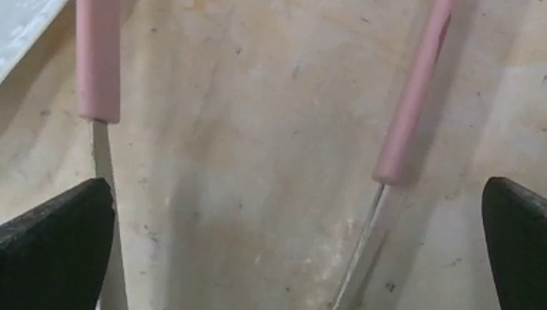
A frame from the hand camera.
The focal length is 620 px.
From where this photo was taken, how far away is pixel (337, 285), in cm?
16.7cm, roughly.
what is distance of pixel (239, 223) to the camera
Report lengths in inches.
The camera is 7.0in from pixel (239, 223).
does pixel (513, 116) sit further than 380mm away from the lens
No.
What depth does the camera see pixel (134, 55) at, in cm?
About 19.5cm.
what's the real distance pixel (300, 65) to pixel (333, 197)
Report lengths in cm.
Roughly 4.1cm.
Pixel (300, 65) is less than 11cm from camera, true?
No.
